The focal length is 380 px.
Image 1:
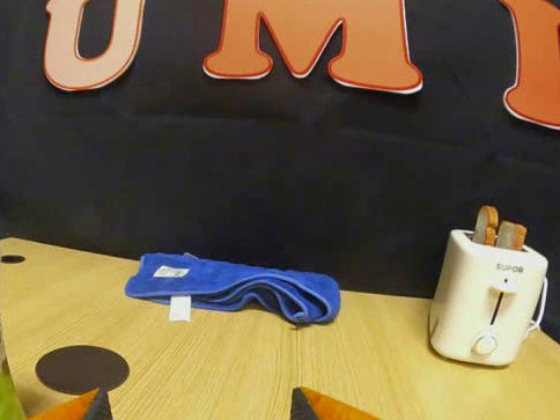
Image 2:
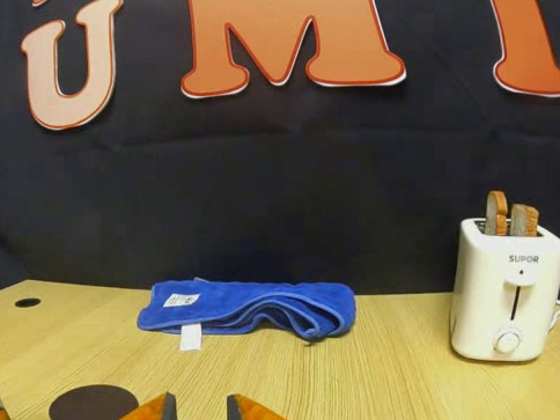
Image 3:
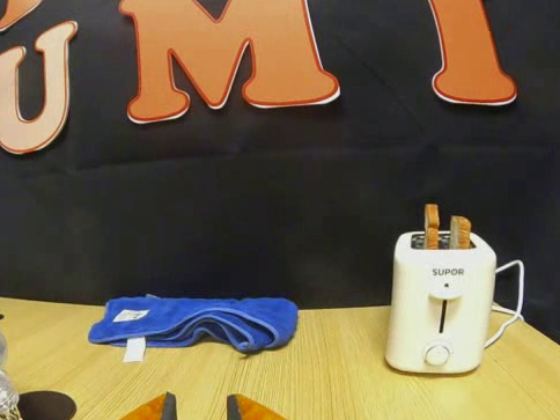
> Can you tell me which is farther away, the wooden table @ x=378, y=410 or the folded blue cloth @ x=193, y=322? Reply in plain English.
The folded blue cloth is deeper.
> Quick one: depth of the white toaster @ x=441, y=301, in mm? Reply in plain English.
The white toaster @ x=441, y=301 sits about 326 millimeters away.
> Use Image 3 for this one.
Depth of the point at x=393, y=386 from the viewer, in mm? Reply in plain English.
It's 331 millimeters away.
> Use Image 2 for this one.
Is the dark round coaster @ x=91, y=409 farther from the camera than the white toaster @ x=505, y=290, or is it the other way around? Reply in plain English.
Probably the white toaster.
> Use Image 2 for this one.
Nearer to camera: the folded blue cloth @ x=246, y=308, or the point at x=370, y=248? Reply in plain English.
I'd say the folded blue cloth @ x=246, y=308.
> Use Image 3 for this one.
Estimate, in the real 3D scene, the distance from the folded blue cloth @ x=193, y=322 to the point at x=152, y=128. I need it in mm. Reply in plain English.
~356 millimeters
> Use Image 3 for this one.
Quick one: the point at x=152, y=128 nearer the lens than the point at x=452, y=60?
no
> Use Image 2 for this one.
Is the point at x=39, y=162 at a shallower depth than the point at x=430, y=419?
no
